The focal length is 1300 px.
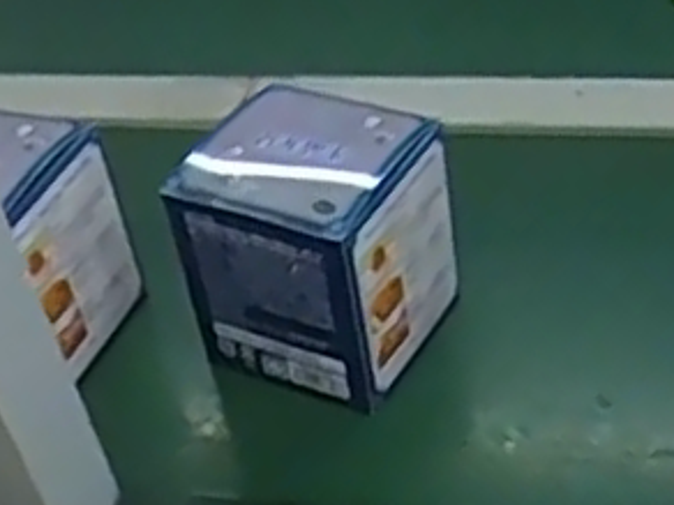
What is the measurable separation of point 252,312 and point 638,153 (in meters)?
0.234

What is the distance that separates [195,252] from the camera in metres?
0.518

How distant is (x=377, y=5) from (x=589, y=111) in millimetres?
337

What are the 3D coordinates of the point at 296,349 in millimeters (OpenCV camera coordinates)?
(-16, 39, 521)

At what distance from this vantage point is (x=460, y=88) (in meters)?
0.703

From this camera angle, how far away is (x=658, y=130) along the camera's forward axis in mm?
642

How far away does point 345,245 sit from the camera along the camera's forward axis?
1.548 feet

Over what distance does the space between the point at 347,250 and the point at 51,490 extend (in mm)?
130

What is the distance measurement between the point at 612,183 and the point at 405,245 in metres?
0.191

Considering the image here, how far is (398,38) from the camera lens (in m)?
0.996

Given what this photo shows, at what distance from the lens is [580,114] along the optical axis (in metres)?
0.684

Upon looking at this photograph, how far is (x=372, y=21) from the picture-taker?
3.260ft

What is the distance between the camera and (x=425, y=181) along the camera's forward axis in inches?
20.39

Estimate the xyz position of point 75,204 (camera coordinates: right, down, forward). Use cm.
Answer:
(-10.6, -2.0, 54.6)

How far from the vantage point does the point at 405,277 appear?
0.517m

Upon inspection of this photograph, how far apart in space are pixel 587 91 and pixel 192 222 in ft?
0.874

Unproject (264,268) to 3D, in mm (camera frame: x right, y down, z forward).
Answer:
(-27, 6, 498)
